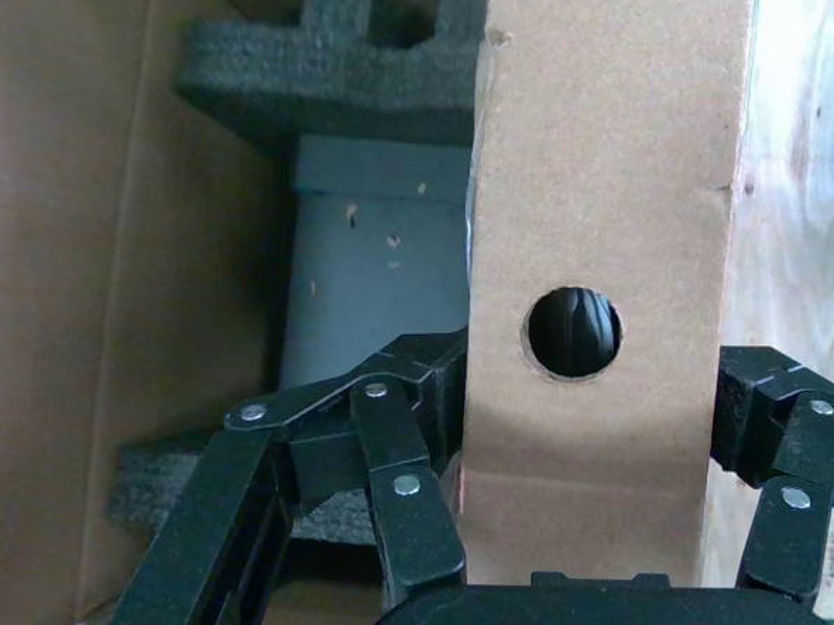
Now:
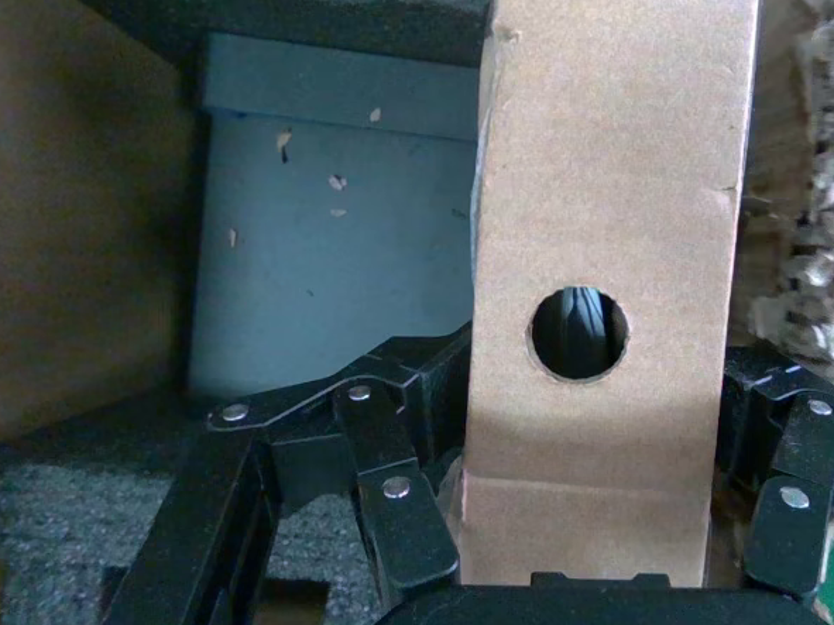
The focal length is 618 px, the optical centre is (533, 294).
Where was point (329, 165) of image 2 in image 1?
[387, 229]
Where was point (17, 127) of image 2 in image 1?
[170, 210]
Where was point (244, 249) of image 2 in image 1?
[322, 296]
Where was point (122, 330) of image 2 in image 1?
[229, 362]
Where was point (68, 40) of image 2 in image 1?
[203, 146]
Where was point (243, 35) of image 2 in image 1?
[324, 134]
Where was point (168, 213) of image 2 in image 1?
[265, 270]
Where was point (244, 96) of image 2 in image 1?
[324, 179]
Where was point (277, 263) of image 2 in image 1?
[347, 306]
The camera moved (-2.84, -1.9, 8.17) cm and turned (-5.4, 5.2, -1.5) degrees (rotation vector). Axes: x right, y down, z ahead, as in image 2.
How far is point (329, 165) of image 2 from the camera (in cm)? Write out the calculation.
In image 1: (387, 229)
Lens distortion: small
Without the rotation = (387, 229) rotated by (5.4, -5.2, 1.5) degrees = (326, 162)
Shift in x = 326 - 329 = -3 px, too small to triangulate
Depth by eye ~ 36.2 cm
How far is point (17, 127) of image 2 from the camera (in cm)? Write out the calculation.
In image 1: (170, 210)
Lens distortion: small
Without the rotation = (170, 210) rotated by (5.4, -5.2, 1.5) degrees = (85, 131)
Shift in x = 85 - 17 = 68 px
Pixels from centre = 85 - 533 = -448 px
Depth = (focal length * move right - pixels from centre * move ahead) / shift = (618 * (-2.84) - (-448) * 8.17) / 68 = (-1755.12 - (-3660.16)) / 68 = 1905.04 / 68 = 28.0 cm
